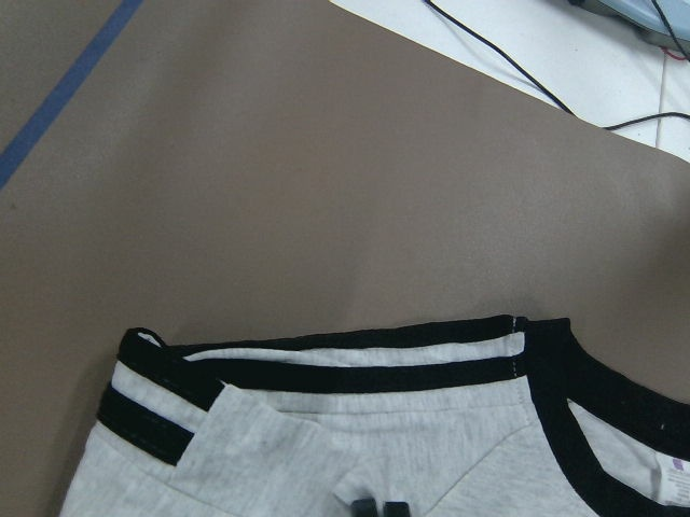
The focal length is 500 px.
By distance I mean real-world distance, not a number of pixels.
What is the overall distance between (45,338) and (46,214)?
2.21 inches

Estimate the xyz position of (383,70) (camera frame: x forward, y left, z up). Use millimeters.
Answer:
(293, -22, 112)

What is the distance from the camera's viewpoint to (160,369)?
18.9 centimetres

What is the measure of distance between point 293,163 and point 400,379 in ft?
0.396

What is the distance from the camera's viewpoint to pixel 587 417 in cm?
24.6

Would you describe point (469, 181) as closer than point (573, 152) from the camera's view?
Yes

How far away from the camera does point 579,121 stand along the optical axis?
315 mm

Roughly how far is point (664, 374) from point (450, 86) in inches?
7.88

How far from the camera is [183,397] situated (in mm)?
188

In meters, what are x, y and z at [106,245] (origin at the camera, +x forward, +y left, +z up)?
(0.223, 0.107, 0.007)

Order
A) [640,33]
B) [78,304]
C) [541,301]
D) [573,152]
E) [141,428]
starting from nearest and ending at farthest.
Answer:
1. [141,428]
2. [78,304]
3. [541,301]
4. [573,152]
5. [640,33]

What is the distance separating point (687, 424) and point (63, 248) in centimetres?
31.6

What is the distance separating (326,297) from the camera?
0.782 ft

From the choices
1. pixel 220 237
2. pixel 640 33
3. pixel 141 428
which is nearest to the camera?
pixel 141 428

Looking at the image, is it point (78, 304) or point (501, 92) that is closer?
point (78, 304)

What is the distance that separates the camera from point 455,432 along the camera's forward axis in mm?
228

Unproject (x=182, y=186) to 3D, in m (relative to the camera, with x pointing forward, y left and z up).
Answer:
(0.241, 0.078, 0.036)

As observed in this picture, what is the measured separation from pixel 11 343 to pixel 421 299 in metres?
0.179

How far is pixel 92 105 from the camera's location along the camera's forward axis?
245 millimetres

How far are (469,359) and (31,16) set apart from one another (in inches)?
11.02

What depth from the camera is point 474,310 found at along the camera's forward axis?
0.833 feet

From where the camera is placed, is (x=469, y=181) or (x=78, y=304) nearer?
(x=78, y=304)

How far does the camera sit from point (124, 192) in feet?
0.767
